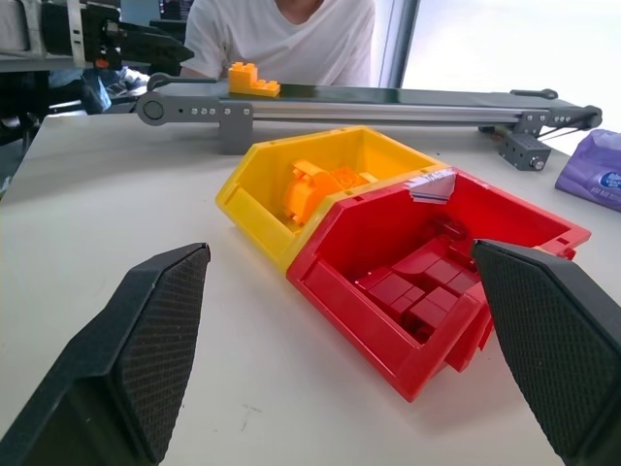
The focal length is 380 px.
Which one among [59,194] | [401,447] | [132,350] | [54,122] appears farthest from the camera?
[54,122]

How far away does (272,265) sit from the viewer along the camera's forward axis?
31.9 cm

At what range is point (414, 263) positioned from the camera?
0.948ft

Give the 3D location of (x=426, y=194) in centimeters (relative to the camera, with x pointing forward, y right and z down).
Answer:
(31.7, 10.0, -3.1)

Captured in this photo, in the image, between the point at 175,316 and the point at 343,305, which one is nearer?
the point at 175,316

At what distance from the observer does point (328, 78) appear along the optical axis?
0.94 metres

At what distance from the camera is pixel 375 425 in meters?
0.21

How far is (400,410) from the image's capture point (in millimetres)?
224

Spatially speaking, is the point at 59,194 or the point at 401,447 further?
the point at 59,194

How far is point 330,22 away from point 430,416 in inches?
35.05

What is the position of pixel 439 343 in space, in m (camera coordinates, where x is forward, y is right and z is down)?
(0.201, 0.070, 0.058)

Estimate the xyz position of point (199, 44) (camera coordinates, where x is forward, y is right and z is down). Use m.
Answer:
(0.824, -0.231, -0.408)

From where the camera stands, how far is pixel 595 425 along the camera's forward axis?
62 millimetres

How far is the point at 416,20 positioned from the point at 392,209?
111.7 centimetres

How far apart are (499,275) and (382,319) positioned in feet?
0.47

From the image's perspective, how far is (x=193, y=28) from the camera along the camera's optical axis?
0.82 metres

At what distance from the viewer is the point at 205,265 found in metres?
0.10

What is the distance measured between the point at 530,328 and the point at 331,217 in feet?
0.64

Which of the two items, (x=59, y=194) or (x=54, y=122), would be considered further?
(x=54, y=122)

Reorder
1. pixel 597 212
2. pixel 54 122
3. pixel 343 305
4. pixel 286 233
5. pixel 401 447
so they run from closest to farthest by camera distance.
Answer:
pixel 401 447 < pixel 343 305 < pixel 286 233 < pixel 597 212 < pixel 54 122

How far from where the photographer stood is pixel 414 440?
0.21 meters

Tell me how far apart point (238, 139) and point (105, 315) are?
0.47 meters
